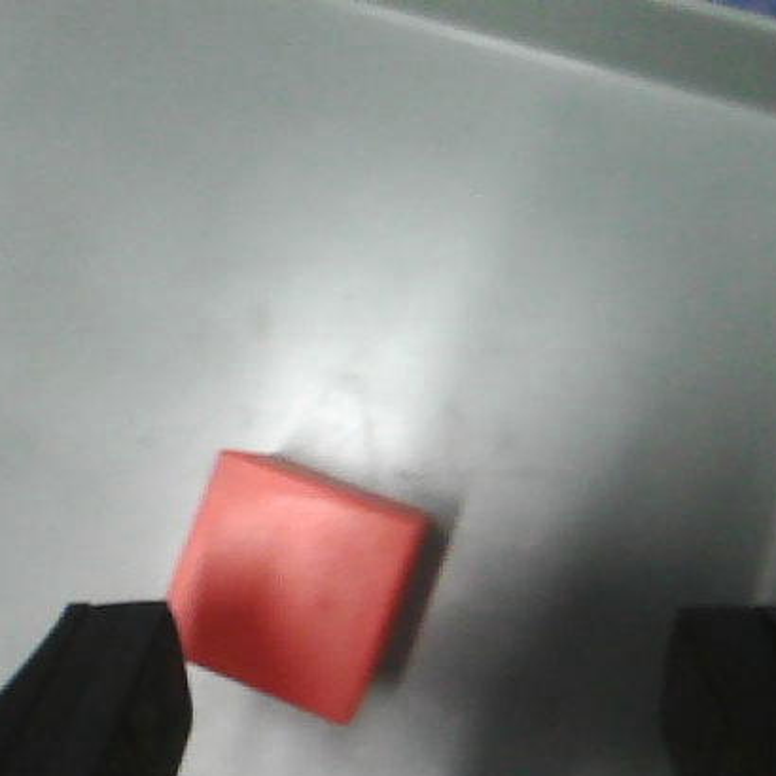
Teleop here, how wide is the red block so I can set the jaws? Report lengths in millimeters.

37 mm

